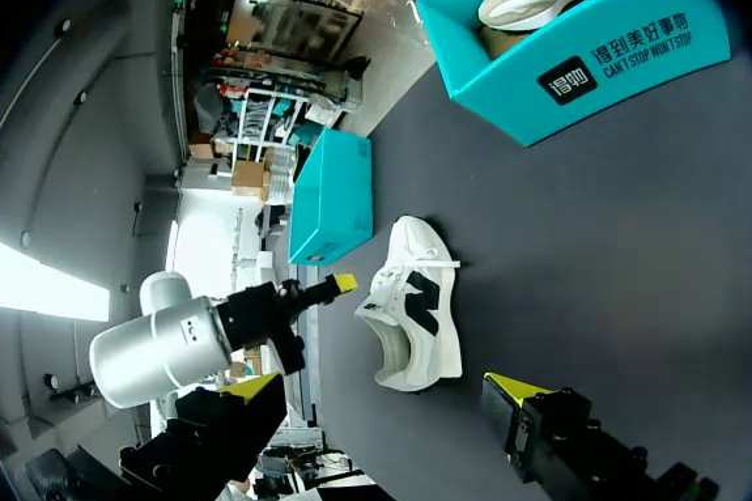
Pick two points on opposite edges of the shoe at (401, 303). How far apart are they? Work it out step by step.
Actual span ≈ 13.4 cm
Edge pixels: (361, 305), (450, 302)
Apparent span = √((450 − 361)² + (305 − 302)²) = 89 px
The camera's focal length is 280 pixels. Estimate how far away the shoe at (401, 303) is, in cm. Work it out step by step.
Depth = focal length × actual span ÷ apparent span = 280 × 13.4 ÷ 89 = 42.2 cm
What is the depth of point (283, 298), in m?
0.31
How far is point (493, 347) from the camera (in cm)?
34.4
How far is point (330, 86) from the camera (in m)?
2.68
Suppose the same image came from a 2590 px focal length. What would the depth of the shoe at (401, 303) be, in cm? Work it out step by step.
Depth = focal length × actual span ÷ apparent span = 2590 × 13.4 ÷ 89 = 390.0 cm
